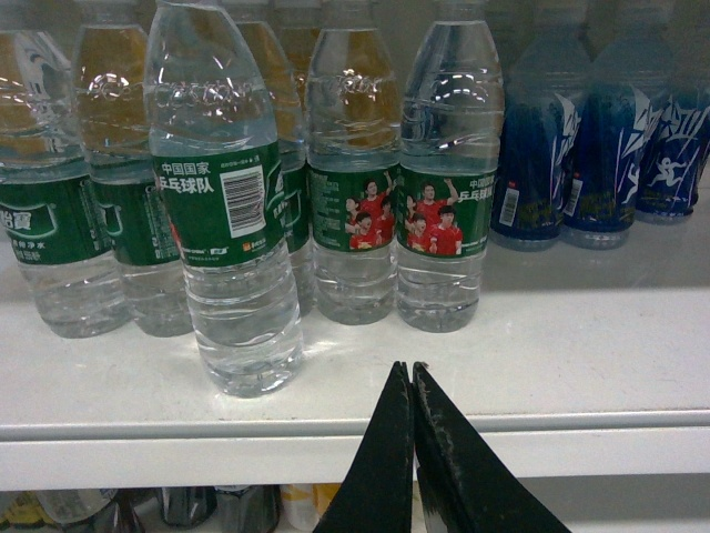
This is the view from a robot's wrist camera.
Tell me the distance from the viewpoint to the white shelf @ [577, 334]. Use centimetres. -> ~32 centimetres
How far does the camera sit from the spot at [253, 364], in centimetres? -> ~26 centimetres
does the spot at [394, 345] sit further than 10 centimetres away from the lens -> Yep
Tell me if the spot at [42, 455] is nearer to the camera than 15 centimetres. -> Nope
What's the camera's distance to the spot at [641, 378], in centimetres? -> ~28 centimetres
